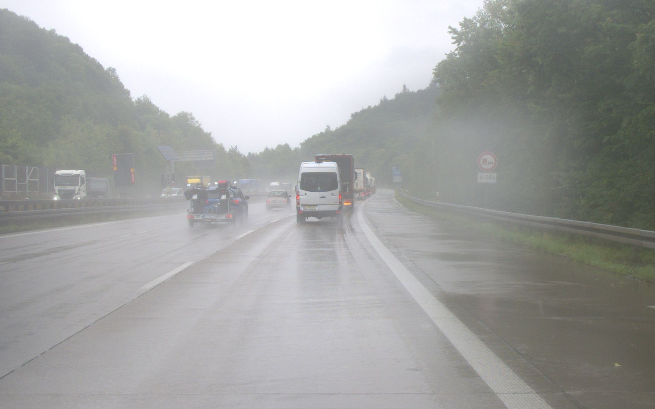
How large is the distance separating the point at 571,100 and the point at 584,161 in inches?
91.7

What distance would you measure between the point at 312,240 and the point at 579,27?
1515cm

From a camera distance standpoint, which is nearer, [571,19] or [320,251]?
[571,19]

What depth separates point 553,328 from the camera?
4372cm

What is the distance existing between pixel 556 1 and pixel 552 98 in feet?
30.1

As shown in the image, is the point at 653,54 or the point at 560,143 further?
the point at 560,143

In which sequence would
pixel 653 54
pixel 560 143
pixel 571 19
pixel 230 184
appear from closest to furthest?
pixel 653 54 < pixel 571 19 < pixel 230 184 < pixel 560 143

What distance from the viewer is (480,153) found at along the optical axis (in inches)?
1748

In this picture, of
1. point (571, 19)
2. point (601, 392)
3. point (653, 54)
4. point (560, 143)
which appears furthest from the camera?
point (560, 143)

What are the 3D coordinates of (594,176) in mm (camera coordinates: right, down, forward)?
(9709, -859, 42219)

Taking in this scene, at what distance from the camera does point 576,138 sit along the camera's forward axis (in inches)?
1719

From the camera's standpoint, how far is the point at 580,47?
1733 inches

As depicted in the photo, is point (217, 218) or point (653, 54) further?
point (217, 218)

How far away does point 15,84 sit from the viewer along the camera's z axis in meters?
44.5

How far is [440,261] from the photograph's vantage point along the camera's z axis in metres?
44.5

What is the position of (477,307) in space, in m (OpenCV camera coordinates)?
(5.74, 4.01, 44.14)

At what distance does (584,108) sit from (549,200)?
981 centimetres

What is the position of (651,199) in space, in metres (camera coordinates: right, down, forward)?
(9.68, -0.03, 34.74)

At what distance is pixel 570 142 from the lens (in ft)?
144

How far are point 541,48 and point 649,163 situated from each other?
1186 cm

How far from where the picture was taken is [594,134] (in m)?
41.0

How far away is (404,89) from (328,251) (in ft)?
26.3

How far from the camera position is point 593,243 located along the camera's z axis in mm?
27563
